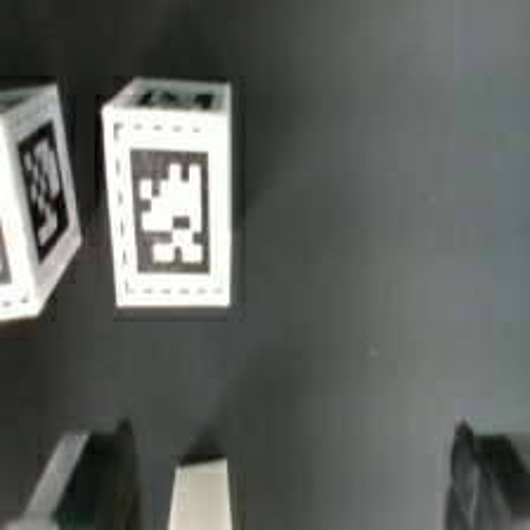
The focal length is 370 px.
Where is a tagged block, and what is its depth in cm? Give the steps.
Location: (166, 143)
Opposite edges: (109, 194), (230, 190)
Size in the image = √((230 - 109)² + (194 - 190)²) = 121 px
True size ≈ 3.2 cm
Distance = focal length × true size / size in the image = 370 × 3.2 / 121 = 9.8 cm
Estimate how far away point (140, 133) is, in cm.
9.8
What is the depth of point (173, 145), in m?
0.099
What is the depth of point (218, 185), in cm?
10.2
